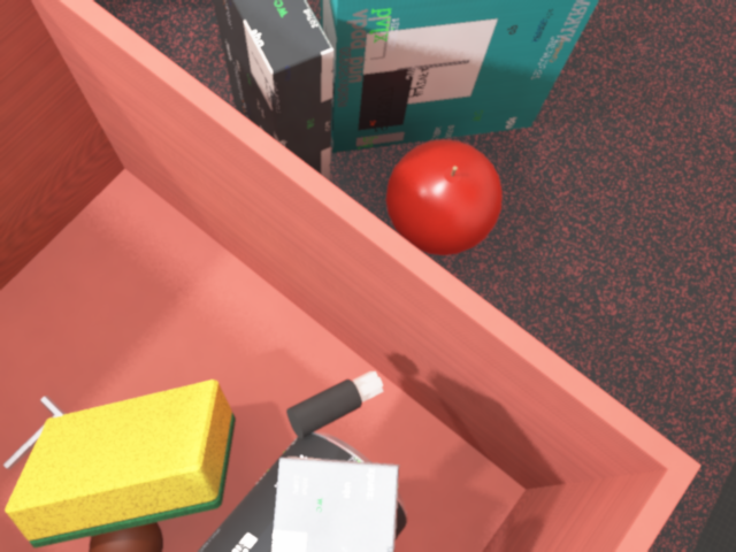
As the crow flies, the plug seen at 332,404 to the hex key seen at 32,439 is 0.223 m.
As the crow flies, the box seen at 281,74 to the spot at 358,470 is 0.207 m.
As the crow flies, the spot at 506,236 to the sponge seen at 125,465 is 0.306 m.
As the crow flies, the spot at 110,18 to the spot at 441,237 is 0.244 m.
